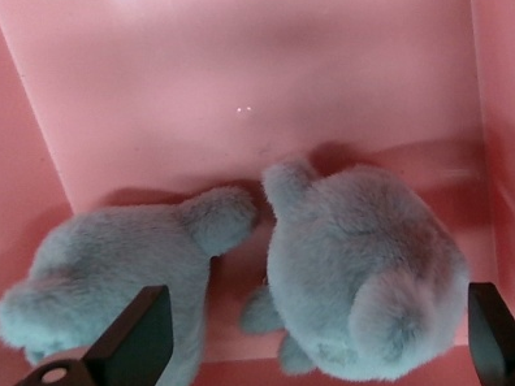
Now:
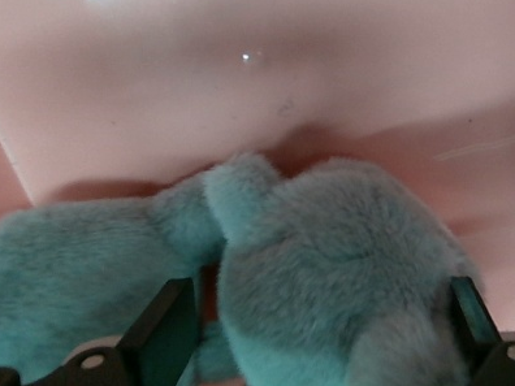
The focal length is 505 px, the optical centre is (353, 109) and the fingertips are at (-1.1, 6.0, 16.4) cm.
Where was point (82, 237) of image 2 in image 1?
[137, 233]
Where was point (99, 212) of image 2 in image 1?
[144, 215]
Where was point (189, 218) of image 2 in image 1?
[209, 222]
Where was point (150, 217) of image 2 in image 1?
[180, 220]
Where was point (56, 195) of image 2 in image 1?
[101, 203]
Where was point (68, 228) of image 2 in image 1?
[125, 226]
